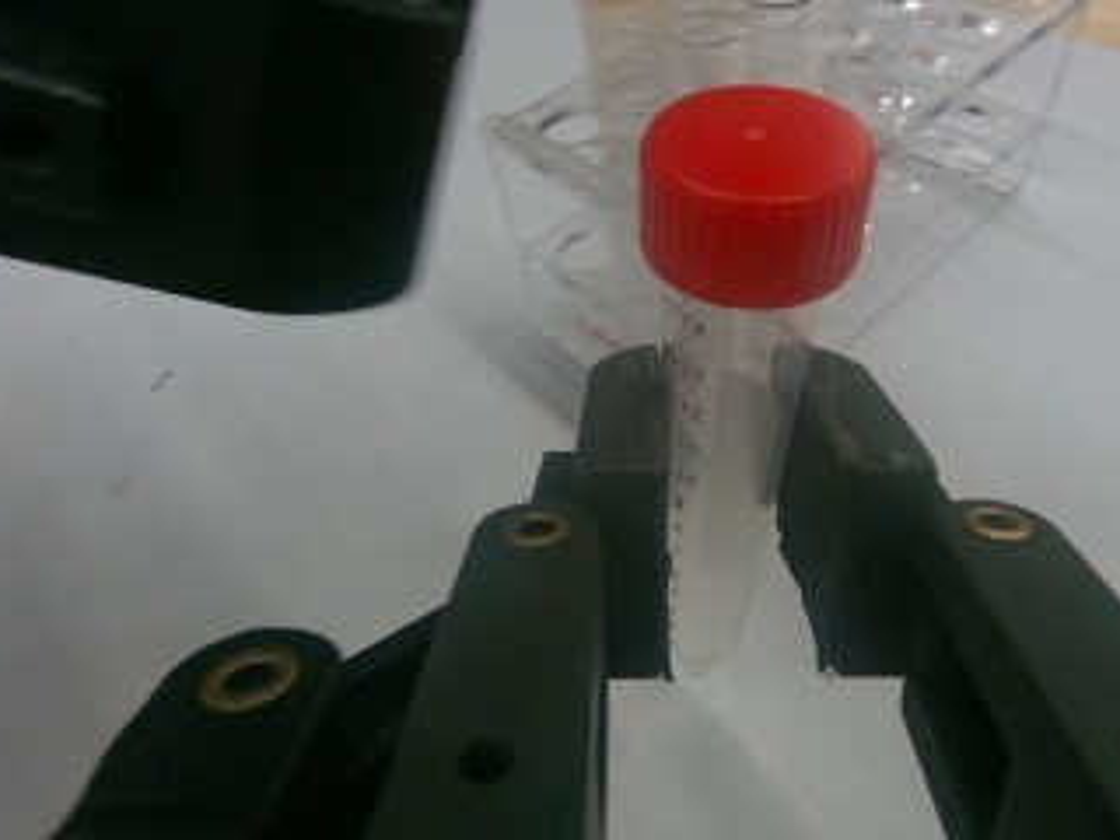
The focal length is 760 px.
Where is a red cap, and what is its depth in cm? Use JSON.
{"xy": [757, 155], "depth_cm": 5.7}
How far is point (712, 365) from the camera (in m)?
0.069
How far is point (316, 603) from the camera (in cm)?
18.9
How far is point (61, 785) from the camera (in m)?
0.166
